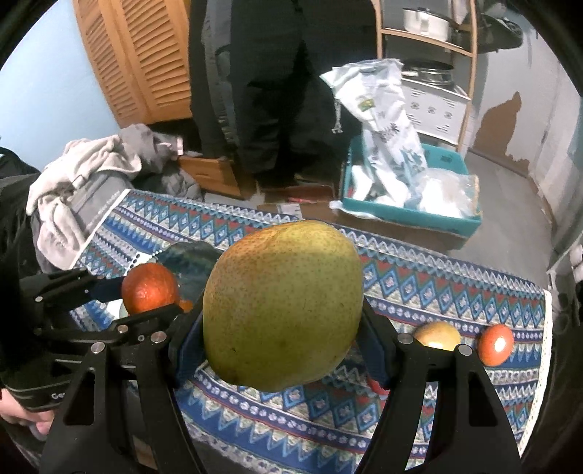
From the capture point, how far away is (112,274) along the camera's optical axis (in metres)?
0.421

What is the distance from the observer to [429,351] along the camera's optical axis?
0.212ft

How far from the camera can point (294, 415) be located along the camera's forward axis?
22.6 centimetres

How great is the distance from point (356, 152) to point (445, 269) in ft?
1.226

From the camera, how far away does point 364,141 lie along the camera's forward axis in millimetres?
443

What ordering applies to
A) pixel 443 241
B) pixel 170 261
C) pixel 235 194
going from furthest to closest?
pixel 235 194
pixel 443 241
pixel 170 261

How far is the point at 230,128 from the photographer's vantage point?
56.7 cm

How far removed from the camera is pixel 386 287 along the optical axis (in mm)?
318

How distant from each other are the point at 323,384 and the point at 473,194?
1.498 ft

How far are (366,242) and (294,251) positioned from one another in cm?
30.1

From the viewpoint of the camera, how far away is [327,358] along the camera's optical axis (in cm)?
7.9

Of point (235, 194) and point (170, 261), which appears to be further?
point (235, 194)

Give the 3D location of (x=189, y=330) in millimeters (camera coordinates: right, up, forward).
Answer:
(-36, -37, 77)

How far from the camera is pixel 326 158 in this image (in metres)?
0.593

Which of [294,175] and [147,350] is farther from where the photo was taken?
[294,175]

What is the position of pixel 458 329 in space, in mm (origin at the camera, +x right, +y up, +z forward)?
(282, -150, 254)

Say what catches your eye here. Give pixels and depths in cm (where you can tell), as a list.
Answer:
- red-orange fruit [495, 345]
- large green-yellow mango [282, 306]: 7.3 cm
- yellowish fruit [437, 335]: 21.6 cm

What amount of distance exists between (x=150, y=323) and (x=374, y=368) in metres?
0.124
